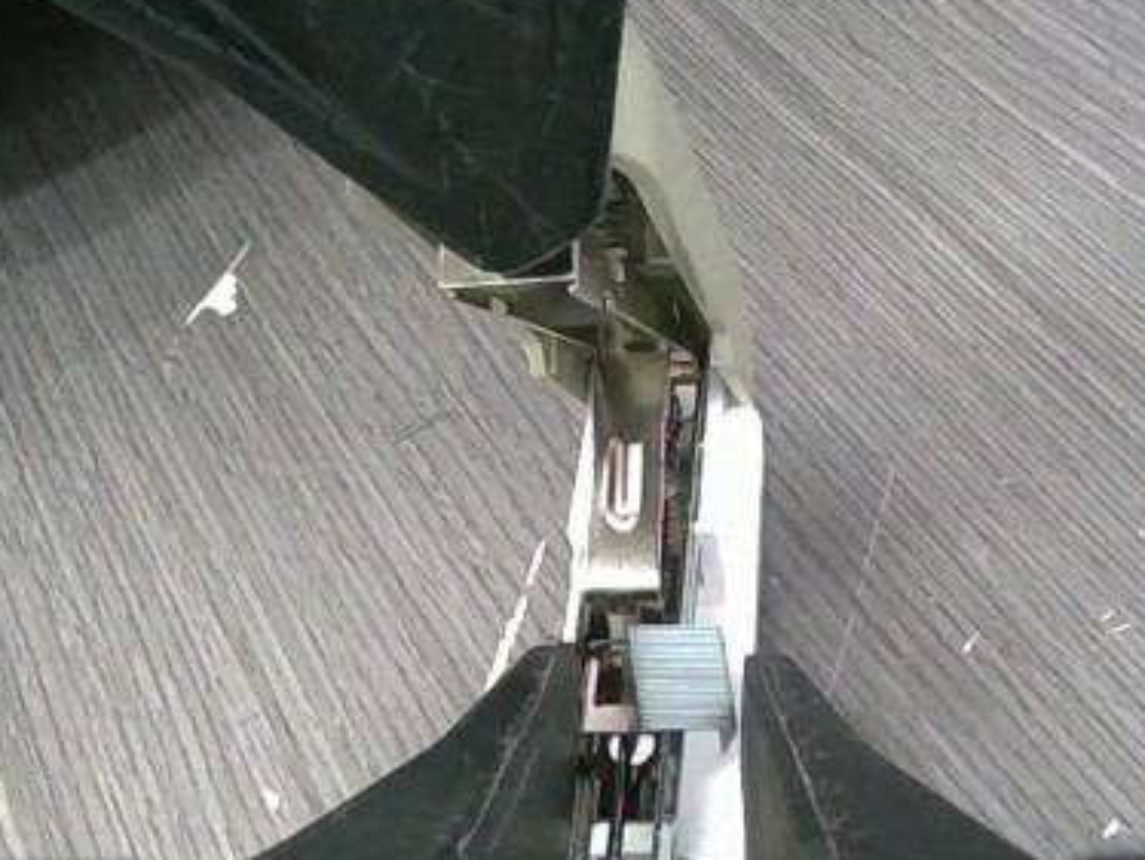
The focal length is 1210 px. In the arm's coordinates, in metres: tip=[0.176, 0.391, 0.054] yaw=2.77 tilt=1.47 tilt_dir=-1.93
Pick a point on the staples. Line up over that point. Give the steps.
Staples: at (681, 665)
Where the gripper would land: (654, 677)
Offset right in the image: about 0.003 m
Offset up in the image: about 0.001 m
Image right, in the arm's axes = (cos(yaw), sin(yaw)) = (cos(2.77), sin(2.77)) = (-0.932, 0.363)
Image up, in the arm's axes = (-sin(yaw), cos(yaw)) = (-0.363, -0.932)
Move = offset right * image right + offset up * image up = 0.003 * (-0.932, 0.363) + 0.001 * (-0.363, -0.932) = (-0.003, 0.000) m
Goal = tip + move = (0.176, 0.391) + (-0.003, 0.000) = (0.173, 0.391) m
Length of the move = sqrt((-0.003)^2 + 0.000^2) = 0.003 m
Lined up to begin with (within 0.02 m)? 0.003 < 0.02, so yes
